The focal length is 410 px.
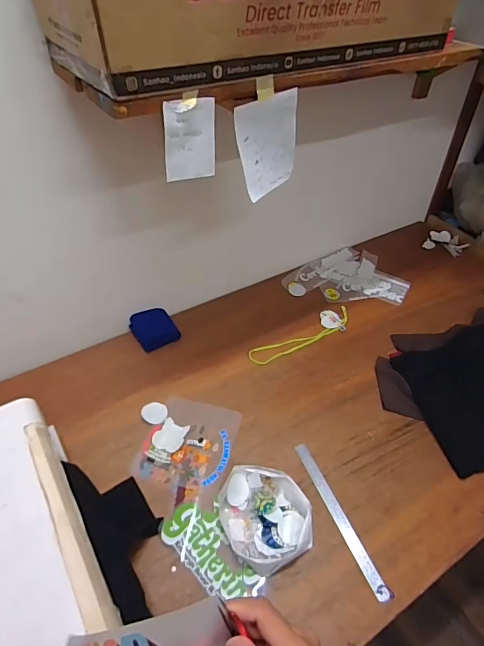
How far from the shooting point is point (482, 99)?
53.29 inches

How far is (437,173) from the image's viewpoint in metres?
1.51

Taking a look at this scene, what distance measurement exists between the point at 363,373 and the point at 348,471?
0.949 ft

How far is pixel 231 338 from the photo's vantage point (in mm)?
1160

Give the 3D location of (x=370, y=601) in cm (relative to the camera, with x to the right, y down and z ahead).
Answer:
(23.0, 49.7, 68.4)

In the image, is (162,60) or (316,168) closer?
(162,60)

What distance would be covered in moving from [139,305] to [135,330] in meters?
0.07

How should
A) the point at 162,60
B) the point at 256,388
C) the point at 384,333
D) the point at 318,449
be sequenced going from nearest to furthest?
the point at 162,60 < the point at 318,449 < the point at 256,388 < the point at 384,333

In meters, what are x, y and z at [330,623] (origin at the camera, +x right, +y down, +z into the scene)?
(0.156, 0.526, 0.672)

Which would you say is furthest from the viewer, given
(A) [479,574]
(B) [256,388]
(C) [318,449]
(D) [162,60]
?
(A) [479,574]

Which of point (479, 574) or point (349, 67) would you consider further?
point (479, 574)

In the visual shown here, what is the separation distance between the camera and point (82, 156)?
94.8 centimetres

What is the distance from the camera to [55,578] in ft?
1.87

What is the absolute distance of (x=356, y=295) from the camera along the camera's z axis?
4.279ft

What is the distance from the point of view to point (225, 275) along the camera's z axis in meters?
1.28

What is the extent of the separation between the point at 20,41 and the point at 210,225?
1.821 feet

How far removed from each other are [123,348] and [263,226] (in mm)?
558

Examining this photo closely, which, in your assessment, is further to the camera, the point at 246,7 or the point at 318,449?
the point at 318,449

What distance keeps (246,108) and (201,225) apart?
550mm

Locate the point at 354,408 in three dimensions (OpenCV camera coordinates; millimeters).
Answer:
(280, 214, 988)

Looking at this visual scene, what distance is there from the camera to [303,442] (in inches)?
36.52

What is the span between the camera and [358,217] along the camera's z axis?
145.7cm

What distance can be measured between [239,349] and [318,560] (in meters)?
0.56
